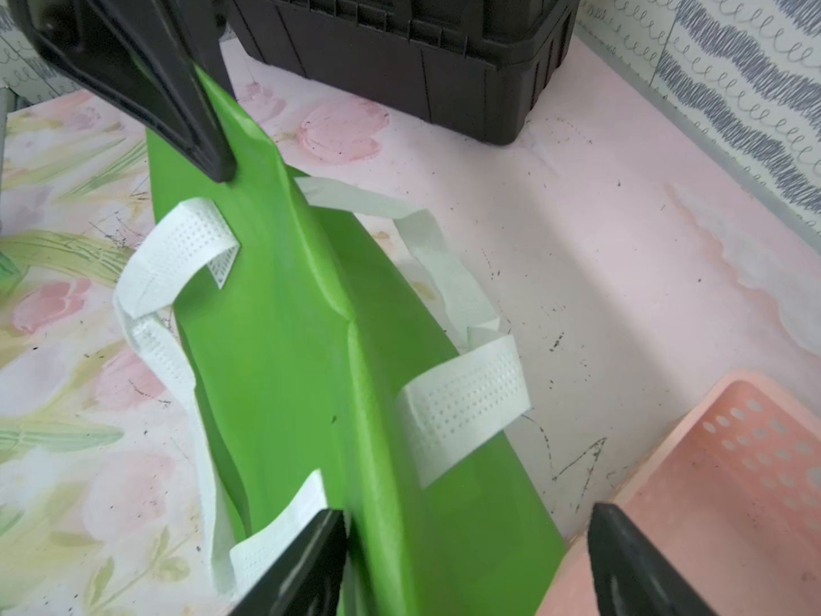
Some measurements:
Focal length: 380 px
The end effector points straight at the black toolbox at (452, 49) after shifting 14 mm to the left and 129 mm up.
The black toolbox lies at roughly 336 mm from the camera.
